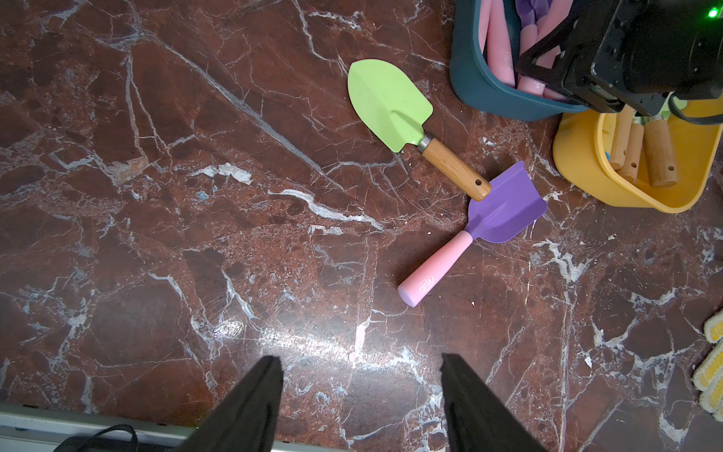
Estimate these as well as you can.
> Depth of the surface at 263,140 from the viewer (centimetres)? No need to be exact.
approx. 26 centimetres
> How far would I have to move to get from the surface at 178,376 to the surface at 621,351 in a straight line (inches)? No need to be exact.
approx. 22 inches
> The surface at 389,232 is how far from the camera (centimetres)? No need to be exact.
approx. 28 centimetres
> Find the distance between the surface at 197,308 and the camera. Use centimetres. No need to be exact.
approx. 25 centimetres
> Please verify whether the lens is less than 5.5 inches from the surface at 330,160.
no
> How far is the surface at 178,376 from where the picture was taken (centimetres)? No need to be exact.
approx. 24 centimetres
